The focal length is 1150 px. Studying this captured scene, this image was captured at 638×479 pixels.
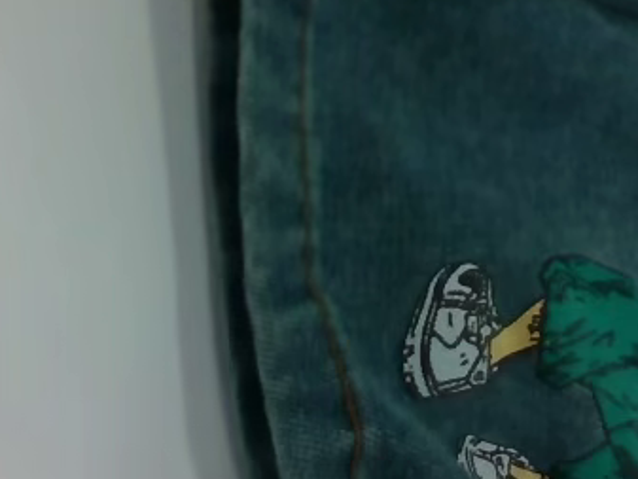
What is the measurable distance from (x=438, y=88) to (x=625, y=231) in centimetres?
5.9

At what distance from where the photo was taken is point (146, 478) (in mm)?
169

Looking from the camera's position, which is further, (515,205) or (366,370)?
(515,205)

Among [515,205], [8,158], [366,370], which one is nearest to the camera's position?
[8,158]

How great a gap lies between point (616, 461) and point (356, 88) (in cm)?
8.9

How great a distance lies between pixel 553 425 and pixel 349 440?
52 mm

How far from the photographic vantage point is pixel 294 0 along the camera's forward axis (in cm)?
19.5

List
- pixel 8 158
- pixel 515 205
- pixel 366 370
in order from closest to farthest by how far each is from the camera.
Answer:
pixel 8 158, pixel 366 370, pixel 515 205

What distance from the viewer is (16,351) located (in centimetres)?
16.0

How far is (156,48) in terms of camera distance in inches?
7.26

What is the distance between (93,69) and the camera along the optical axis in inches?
6.95

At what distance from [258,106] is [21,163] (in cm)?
4.3

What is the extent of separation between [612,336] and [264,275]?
81mm

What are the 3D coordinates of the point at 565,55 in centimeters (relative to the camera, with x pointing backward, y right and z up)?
(-23.4, 4.9, 3.7)

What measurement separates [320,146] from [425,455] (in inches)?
2.17

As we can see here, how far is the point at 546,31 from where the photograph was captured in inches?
9.10

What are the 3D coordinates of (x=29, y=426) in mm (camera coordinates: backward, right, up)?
(-159, -40, -26)

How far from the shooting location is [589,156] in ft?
0.803

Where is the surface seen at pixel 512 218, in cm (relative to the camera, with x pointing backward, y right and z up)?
(-22.6, 3.8, 0.4)

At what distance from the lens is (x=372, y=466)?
0.188 metres

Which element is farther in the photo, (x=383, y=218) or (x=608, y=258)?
(x=608, y=258)

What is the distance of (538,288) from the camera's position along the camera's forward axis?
22.4 cm

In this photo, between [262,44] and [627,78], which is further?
[627,78]
